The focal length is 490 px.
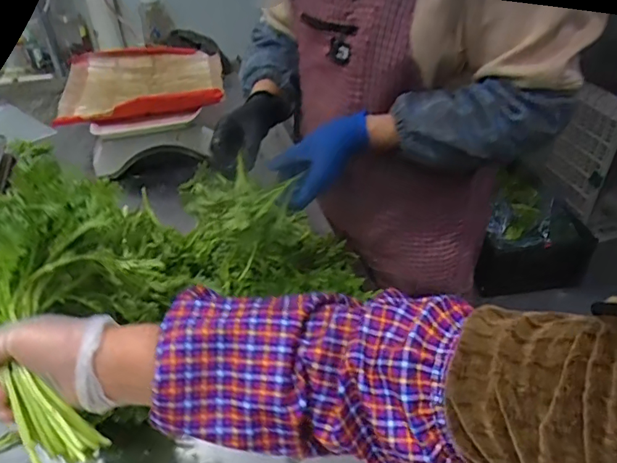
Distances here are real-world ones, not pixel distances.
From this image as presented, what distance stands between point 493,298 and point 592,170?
92.5 centimetres

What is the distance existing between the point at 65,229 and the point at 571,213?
224.9 centimetres

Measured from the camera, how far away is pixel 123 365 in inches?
13.99

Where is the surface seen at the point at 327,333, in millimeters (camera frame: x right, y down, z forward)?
(13, 70, 340)

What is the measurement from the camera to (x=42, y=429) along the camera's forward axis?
1.220ft

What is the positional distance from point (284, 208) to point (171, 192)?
52.7cm

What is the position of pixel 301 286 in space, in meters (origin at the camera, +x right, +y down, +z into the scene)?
(-0.010, 0.078, 0.692)

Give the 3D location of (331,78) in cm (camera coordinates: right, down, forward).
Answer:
(3.1, -21.3, 68.4)

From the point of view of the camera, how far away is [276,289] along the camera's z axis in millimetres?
701

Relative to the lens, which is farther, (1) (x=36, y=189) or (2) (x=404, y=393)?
(1) (x=36, y=189)

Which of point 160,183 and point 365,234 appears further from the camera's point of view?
point 160,183

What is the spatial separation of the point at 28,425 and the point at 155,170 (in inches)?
29.36

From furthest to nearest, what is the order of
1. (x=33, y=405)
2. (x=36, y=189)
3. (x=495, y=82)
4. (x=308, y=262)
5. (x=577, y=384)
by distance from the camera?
1. (x=308, y=262)
2. (x=495, y=82)
3. (x=36, y=189)
4. (x=33, y=405)
5. (x=577, y=384)

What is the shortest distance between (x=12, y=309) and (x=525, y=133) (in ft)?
1.82

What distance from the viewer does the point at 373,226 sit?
0.78 meters

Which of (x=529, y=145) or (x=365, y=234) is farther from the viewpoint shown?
(x=365, y=234)

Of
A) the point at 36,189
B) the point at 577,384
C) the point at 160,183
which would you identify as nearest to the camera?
the point at 577,384

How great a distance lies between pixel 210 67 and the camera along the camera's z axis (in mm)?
1217

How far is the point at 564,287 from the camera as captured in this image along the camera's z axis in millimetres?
2199

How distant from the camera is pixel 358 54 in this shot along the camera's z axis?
64.0cm

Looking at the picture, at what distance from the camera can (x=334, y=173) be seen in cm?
76.2

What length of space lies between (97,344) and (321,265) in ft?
1.41

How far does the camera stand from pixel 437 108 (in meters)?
0.61
